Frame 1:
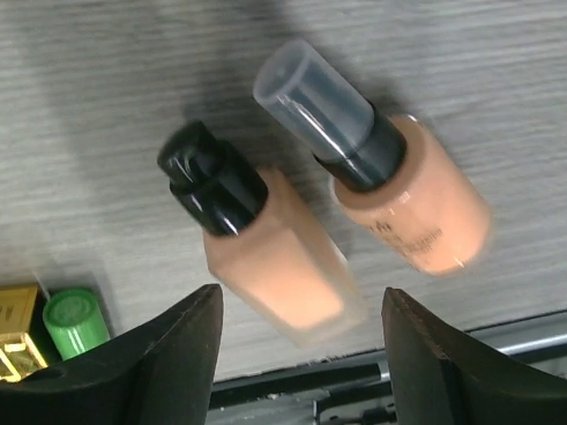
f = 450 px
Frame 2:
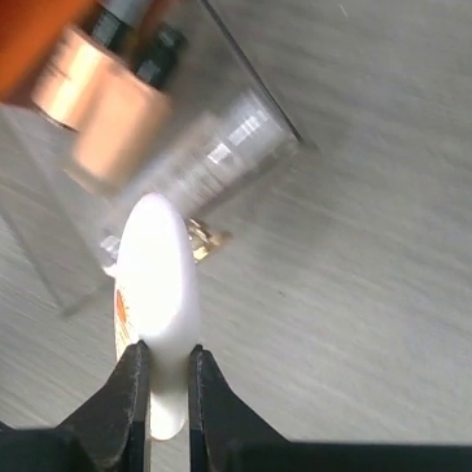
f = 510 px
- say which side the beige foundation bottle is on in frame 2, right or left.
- left
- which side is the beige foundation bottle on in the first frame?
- right
